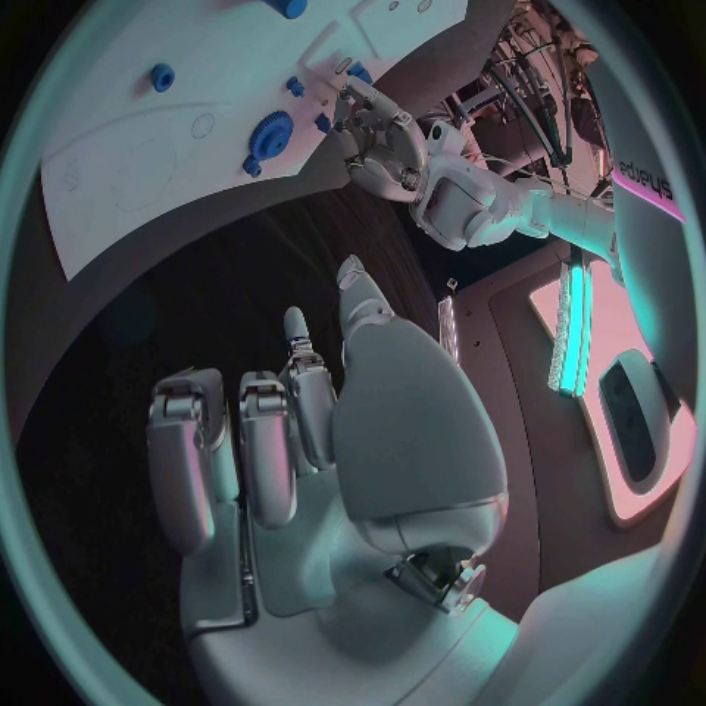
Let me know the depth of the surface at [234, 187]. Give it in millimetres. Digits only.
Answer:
231
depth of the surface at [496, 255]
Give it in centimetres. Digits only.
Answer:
230
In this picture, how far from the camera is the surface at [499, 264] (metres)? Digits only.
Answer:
2.33
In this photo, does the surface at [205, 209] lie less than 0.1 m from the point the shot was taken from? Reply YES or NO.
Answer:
NO.
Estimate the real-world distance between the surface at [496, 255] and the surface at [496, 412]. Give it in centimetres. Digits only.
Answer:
206
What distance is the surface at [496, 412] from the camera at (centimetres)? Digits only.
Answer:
134
